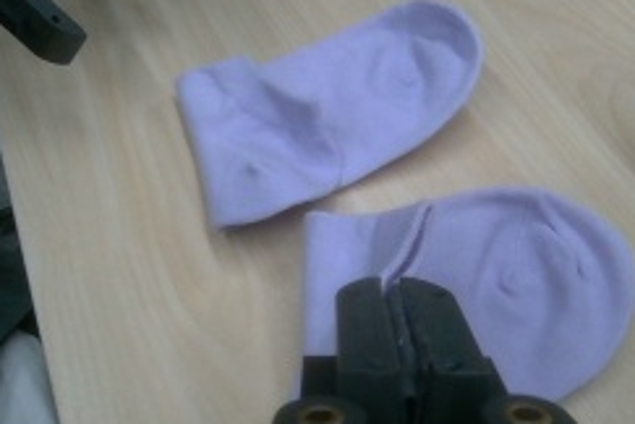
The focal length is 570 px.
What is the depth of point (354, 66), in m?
0.26
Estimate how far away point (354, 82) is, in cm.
25.3
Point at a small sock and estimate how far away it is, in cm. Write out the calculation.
Location: (301, 121)
Edge pixels: (198, 153), (479, 64)
Size in the image = √((479 − 198)² + (153 − 64)²) = 295 px
Actual size ≈ 12.0 cm
Distance = focal length × actual size ÷ size in the image = 570 × 12.0 ÷ 295 = 23.2 cm
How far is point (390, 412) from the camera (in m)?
0.08
